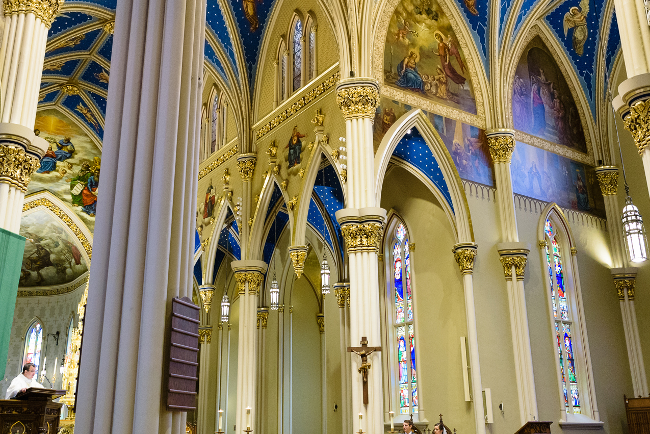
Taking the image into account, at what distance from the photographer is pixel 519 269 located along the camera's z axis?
16919mm

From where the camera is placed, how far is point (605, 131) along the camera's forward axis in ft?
66.8

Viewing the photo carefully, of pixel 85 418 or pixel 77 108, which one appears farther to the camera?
pixel 77 108

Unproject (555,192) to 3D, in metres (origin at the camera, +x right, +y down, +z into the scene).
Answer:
(6.00, -0.66, 18.96)

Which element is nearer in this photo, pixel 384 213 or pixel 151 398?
pixel 151 398

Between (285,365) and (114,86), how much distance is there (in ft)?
52.7

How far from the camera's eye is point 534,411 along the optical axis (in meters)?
16.0

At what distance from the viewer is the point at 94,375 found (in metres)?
5.06

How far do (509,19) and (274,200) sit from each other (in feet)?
24.4

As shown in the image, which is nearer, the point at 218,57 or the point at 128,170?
the point at 128,170

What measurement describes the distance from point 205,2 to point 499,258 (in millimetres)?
12259

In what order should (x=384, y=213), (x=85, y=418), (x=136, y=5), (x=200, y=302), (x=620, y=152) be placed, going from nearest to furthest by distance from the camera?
(x=85, y=418)
(x=136, y=5)
(x=384, y=213)
(x=620, y=152)
(x=200, y=302)

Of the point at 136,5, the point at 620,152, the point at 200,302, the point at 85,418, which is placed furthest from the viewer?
the point at 200,302

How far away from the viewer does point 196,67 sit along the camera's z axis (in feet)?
19.8

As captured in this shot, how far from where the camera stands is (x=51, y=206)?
1015 inches

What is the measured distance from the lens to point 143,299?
5.20 meters

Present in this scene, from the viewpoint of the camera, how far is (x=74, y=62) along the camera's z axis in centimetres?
2129

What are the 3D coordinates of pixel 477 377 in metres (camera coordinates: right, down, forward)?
(3.29, 3.46, 15.79)

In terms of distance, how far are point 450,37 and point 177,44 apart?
1299cm

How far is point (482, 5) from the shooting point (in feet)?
57.8

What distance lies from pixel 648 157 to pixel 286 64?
414 inches

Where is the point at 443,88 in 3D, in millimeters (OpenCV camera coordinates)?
(2823, -3074, 17210)

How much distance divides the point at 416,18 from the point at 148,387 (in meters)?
13.8
